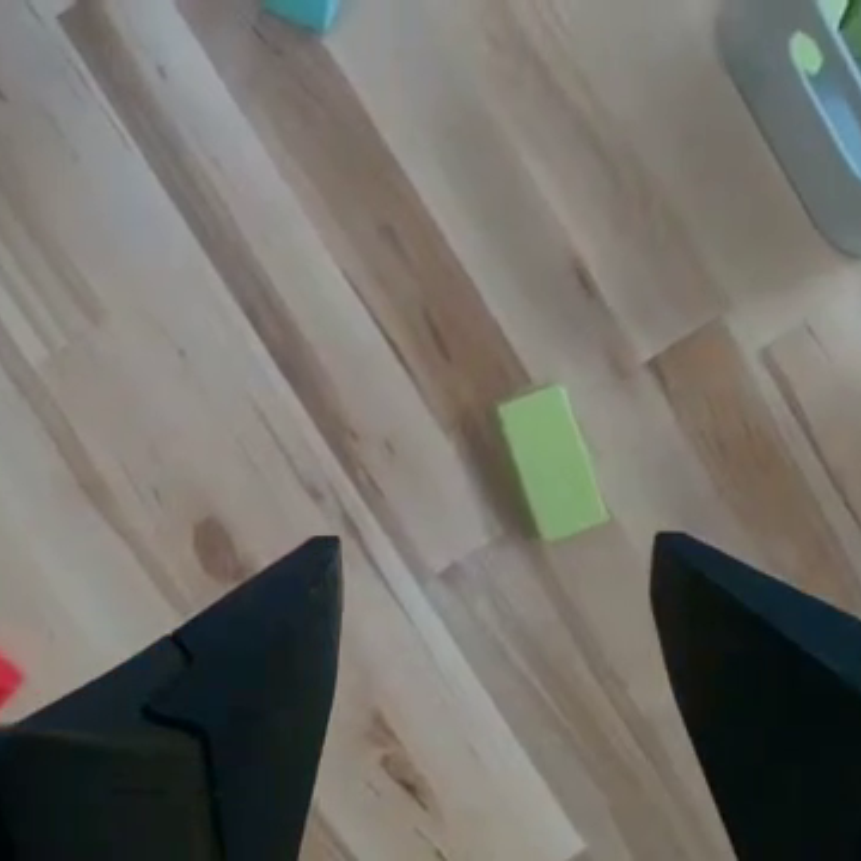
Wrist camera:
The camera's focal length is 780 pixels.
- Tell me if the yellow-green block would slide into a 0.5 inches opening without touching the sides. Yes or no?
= no
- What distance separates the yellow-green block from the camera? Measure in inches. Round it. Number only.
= 13
